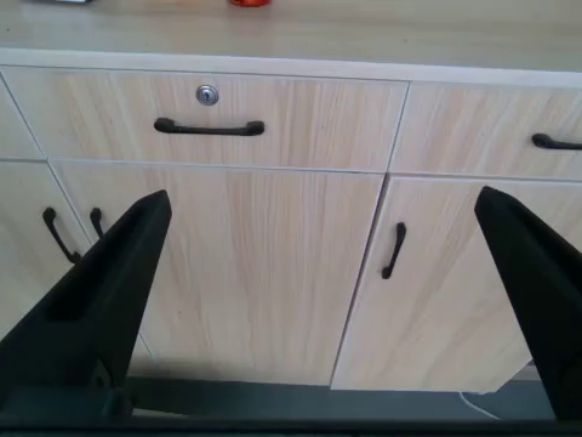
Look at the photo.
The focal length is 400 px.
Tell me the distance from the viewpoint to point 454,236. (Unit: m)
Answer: Around 0.537 m
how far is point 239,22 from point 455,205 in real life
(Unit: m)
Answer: Around 0.331 m
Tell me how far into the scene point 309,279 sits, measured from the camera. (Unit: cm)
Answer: Around 62.0 cm
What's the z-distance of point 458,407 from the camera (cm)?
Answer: Around 100.7 cm
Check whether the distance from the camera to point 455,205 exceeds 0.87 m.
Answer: No
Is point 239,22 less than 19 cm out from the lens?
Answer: No
